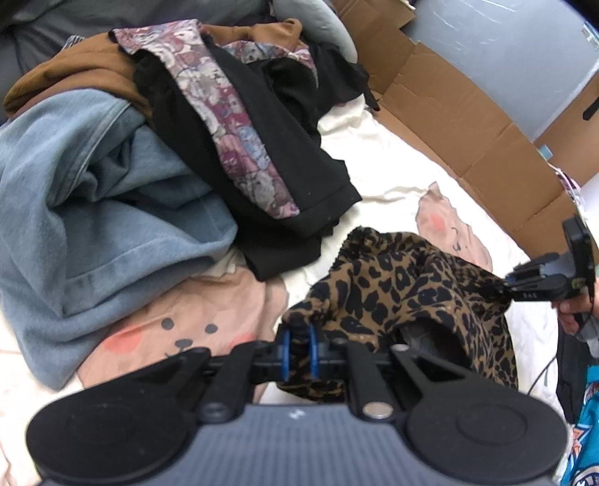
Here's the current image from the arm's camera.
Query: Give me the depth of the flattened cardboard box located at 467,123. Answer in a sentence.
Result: From the viewpoint of this photo, the flattened cardboard box located at 467,123 is 20 in away.
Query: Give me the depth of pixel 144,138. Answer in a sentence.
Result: From the viewpoint of this photo, pixel 144,138 is 7 in away.
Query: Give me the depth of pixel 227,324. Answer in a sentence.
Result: From the viewpoint of this photo, pixel 227,324 is 9 in away.
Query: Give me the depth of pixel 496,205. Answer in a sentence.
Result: From the viewpoint of this photo, pixel 496,205 is 22 in away.
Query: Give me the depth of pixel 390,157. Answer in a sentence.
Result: From the viewpoint of this photo, pixel 390,157 is 18 in away.
